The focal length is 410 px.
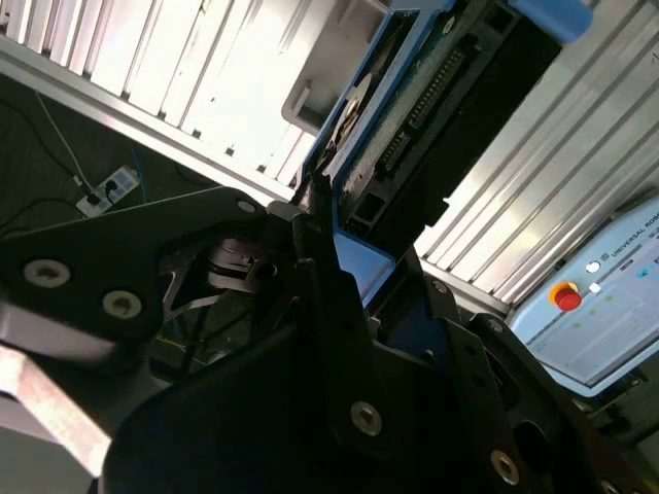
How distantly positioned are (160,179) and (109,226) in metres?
1.371

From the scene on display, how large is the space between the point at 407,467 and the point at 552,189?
19.96 inches

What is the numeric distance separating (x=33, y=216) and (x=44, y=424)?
165.0cm

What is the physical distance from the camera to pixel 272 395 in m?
0.069

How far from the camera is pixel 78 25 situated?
15.24 inches

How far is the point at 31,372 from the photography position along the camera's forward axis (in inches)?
2.38

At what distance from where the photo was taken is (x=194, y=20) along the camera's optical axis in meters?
0.388

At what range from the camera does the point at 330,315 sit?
0.267ft

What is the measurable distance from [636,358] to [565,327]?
0.462 feet

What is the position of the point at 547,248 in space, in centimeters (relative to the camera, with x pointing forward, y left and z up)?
(53.2, -28.8, -0.5)

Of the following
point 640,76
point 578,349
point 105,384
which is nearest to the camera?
point 105,384

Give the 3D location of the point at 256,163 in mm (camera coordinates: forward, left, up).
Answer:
(465, 80, 93)

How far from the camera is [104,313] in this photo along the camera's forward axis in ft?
0.205

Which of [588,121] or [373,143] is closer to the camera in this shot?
[373,143]

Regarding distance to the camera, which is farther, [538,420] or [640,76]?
[640,76]

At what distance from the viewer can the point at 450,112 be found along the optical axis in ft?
0.352

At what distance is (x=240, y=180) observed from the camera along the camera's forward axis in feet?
1.563

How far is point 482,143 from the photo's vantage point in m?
0.108

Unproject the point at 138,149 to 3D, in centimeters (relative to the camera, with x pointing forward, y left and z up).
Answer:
(128.5, 59.8, 30.2)

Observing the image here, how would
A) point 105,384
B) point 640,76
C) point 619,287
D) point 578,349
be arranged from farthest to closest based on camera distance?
point 578,349 > point 619,287 > point 640,76 > point 105,384

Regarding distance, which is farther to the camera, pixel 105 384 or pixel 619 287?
pixel 619 287

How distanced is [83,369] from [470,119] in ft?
0.329

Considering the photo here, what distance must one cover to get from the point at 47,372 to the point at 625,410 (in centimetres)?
270.8
